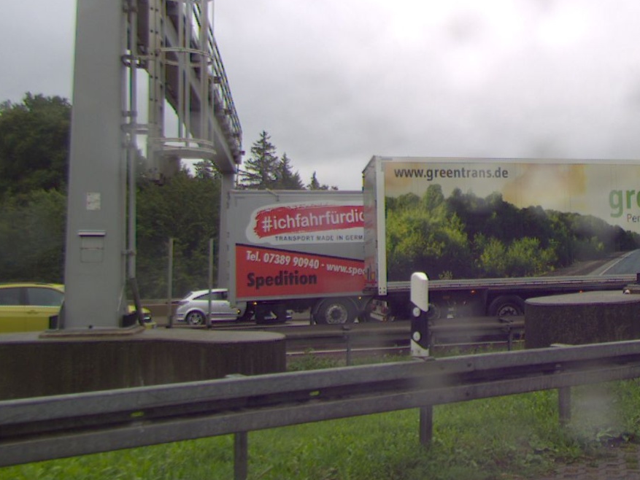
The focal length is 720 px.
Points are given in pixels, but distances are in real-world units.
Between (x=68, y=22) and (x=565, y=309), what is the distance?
702 cm

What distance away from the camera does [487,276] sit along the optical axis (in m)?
15.7

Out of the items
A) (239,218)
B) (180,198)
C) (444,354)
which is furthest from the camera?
(180,198)

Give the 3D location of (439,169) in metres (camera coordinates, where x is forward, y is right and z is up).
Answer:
(15.78, 2.66, 1.50)

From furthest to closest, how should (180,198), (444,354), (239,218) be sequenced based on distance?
(180,198), (239,218), (444,354)

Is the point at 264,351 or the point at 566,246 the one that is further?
the point at 566,246

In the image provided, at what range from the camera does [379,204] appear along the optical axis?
15722 mm

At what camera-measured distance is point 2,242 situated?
8116 centimetres

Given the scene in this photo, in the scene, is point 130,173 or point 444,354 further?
point 444,354

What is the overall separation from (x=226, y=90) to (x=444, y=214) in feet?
41.2

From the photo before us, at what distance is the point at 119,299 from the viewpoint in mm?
9933

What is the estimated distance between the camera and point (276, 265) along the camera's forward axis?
20066mm

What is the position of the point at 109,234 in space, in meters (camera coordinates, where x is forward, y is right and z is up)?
(9.67, -2.52, 0.07)

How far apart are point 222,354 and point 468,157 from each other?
8593 millimetres

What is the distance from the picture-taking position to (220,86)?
23.6 meters

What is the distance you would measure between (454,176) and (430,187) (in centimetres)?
60

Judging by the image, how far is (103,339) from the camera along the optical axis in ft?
30.0

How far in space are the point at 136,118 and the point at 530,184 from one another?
9404 millimetres

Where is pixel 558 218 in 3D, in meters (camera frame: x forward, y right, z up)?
(15.93, 5.48, 0.47)

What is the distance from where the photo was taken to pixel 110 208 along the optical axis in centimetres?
968

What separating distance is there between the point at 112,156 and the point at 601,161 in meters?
11.1

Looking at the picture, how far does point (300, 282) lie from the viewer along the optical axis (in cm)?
2005

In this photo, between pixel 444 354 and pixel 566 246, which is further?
pixel 566 246
